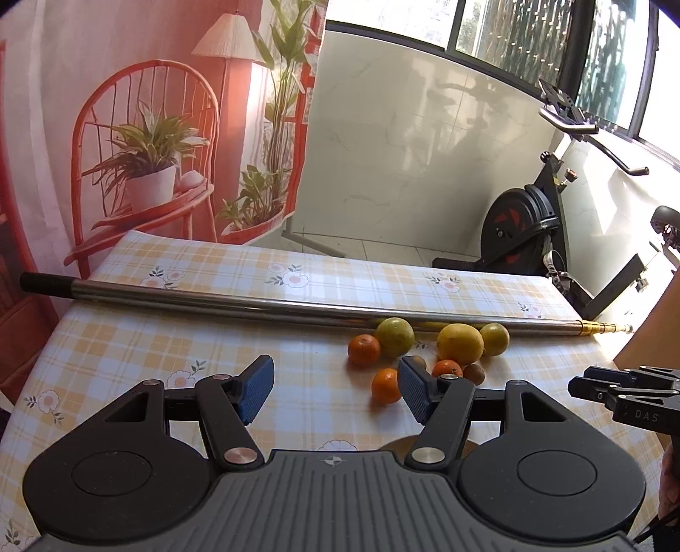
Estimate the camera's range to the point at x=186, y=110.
Roughly 58.2 centimeters from the viewpoint.
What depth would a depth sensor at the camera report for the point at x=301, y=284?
Roughly 46.7 centimeters.
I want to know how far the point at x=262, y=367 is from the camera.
Maybe 11.8 centimeters.
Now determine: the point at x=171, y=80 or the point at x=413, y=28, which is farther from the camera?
The point at x=413, y=28.
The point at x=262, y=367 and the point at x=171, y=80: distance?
approx 68.0 centimeters
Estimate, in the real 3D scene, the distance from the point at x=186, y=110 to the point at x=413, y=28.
About 115.9 centimeters, straight-line.
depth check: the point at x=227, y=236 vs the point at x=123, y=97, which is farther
I'd go with the point at x=227, y=236.
